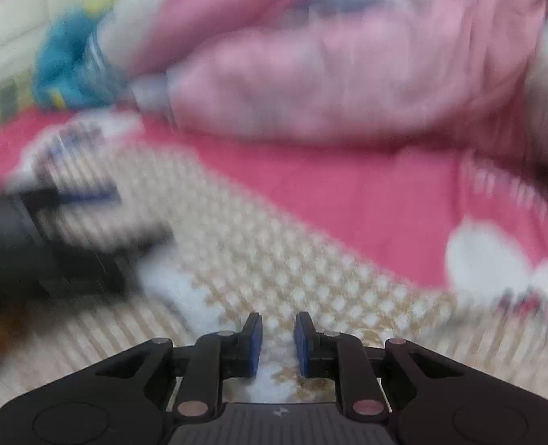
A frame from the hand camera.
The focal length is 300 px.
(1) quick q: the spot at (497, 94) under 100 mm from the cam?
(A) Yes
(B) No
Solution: B
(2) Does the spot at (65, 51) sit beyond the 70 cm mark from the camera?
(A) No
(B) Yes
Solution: A
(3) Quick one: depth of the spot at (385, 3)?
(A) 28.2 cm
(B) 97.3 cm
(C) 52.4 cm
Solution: A
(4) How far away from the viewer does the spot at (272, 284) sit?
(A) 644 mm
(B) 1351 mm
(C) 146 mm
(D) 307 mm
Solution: C
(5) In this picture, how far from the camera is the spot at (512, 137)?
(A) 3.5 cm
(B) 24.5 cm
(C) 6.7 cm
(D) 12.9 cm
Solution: B
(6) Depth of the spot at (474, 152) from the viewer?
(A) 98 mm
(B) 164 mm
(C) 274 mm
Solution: C
